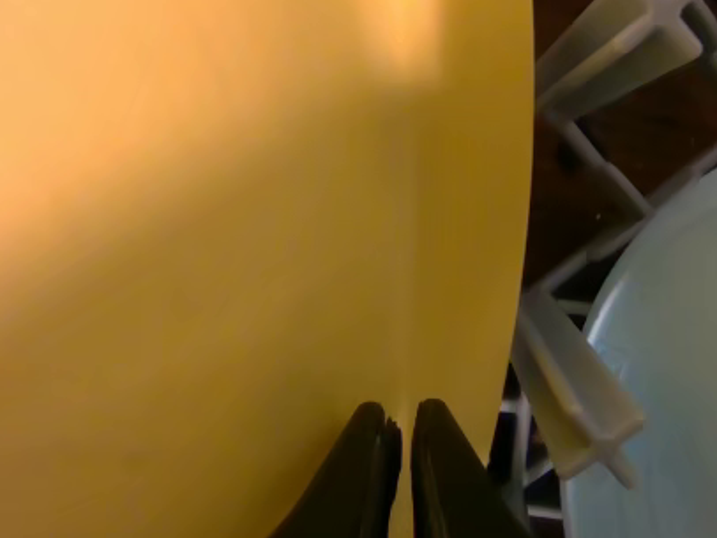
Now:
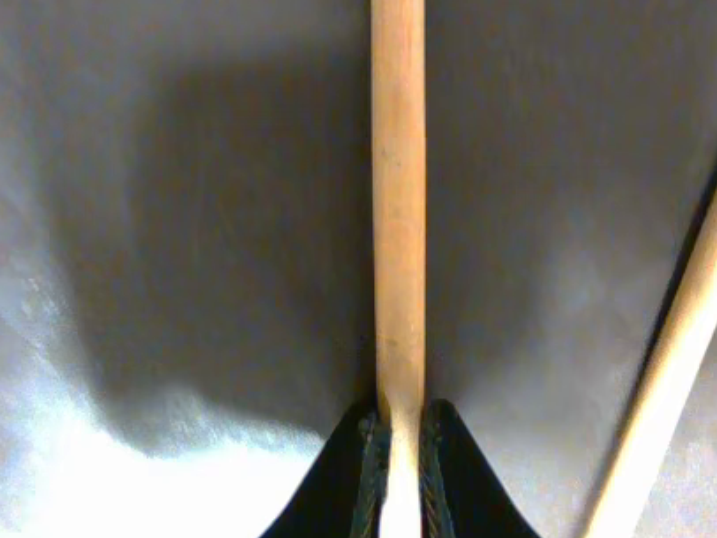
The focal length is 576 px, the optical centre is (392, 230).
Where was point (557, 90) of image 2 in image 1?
out of view
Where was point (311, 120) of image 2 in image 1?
out of view
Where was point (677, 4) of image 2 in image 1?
out of view
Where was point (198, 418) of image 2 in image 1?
out of view
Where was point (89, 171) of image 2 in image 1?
out of view
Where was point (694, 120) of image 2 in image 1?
out of view
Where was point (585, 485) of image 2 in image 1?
out of view
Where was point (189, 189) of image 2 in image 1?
out of view
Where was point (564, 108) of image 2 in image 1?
out of view
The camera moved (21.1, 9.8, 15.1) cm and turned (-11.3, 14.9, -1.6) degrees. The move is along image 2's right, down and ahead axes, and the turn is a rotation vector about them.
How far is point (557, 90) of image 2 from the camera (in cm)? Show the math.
Same point in image 1: out of view, so can't triangulate
Depth by eye ≈ 8.3 cm
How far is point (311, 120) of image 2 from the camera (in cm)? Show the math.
Same point in image 1: out of view, so can't triangulate
Depth by eye ≈ 7.9 cm
